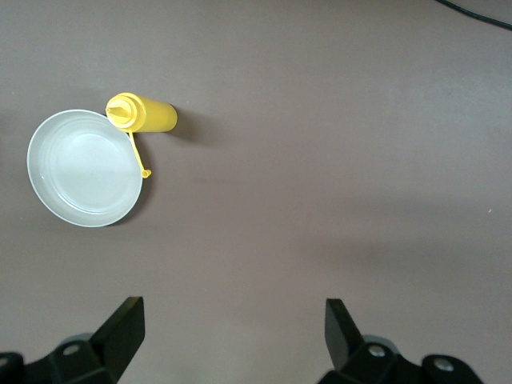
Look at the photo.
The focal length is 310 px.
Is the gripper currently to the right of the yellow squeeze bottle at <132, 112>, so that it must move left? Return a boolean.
True

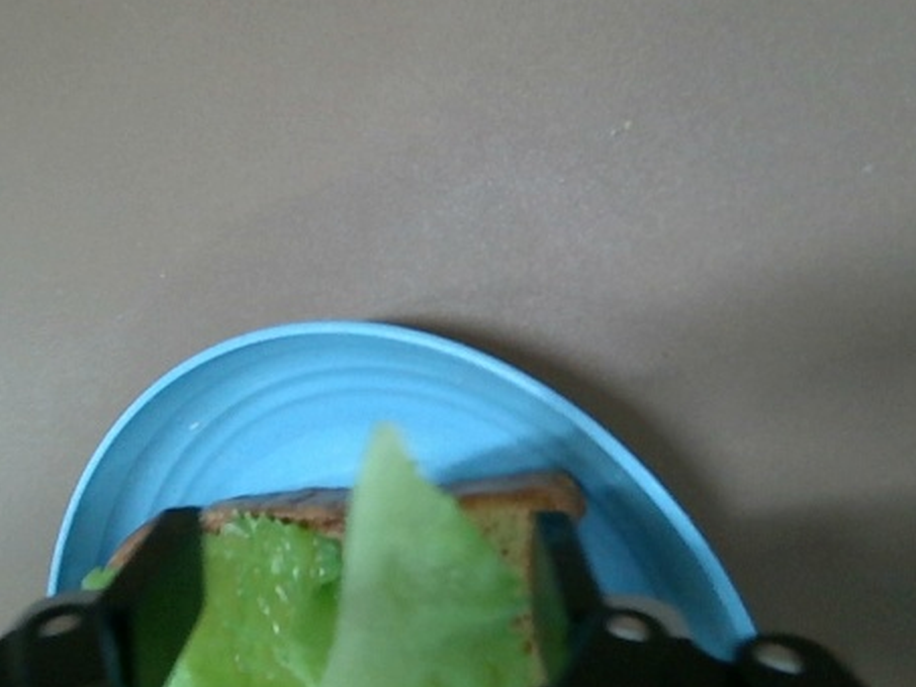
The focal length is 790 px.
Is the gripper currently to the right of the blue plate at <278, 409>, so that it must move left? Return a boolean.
True

